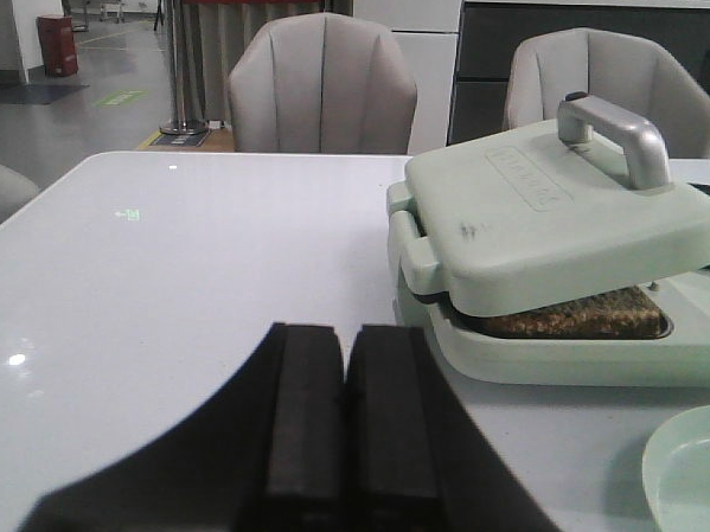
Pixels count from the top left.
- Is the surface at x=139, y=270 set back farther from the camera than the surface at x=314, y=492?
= yes
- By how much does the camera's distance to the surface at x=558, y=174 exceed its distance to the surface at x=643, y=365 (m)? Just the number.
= 0.061
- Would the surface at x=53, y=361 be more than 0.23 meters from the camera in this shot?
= yes
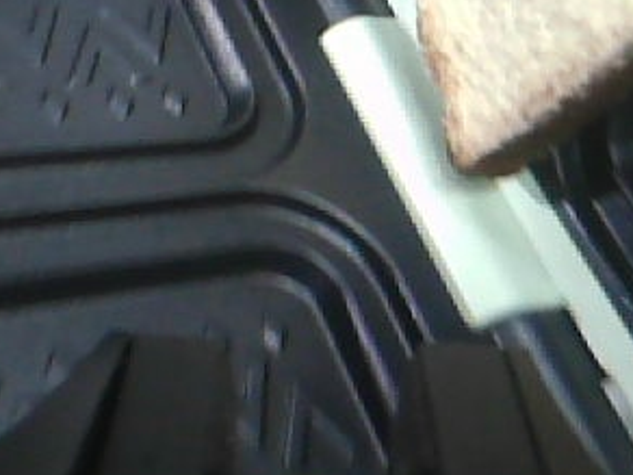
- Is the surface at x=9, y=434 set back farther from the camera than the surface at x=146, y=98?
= no
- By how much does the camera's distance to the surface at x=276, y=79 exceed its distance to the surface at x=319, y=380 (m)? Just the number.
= 0.035
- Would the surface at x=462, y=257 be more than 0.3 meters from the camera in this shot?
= no
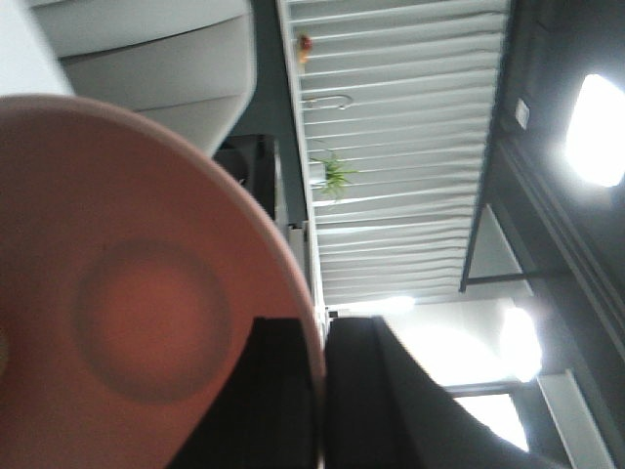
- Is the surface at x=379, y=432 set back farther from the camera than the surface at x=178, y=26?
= no
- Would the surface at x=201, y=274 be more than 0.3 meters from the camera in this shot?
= no
